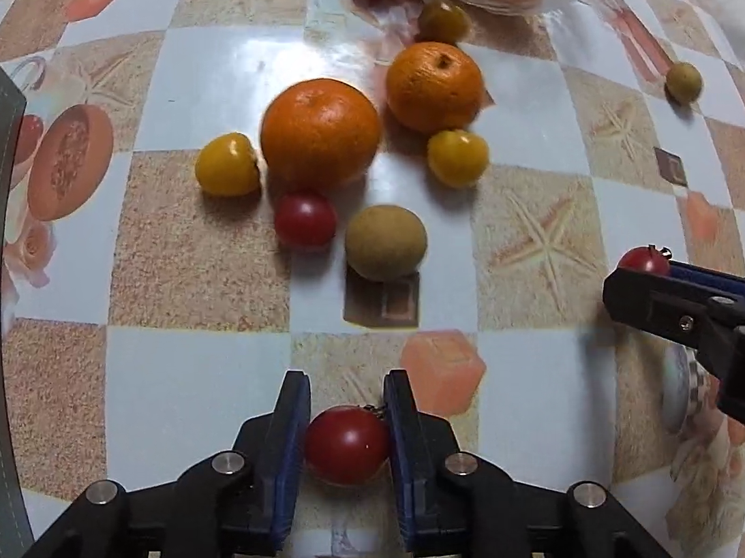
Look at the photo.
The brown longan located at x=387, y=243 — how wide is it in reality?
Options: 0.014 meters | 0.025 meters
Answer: 0.025 meters
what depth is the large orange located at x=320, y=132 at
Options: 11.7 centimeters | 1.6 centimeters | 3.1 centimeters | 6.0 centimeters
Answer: 11.7 centimeters
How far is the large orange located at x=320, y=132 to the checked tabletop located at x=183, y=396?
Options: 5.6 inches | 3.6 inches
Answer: 3.6 inches
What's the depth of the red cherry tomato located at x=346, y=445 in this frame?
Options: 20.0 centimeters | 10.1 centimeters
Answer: 10.1 centimeters
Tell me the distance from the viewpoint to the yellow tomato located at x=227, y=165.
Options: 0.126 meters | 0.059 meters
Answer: 0.126 meters
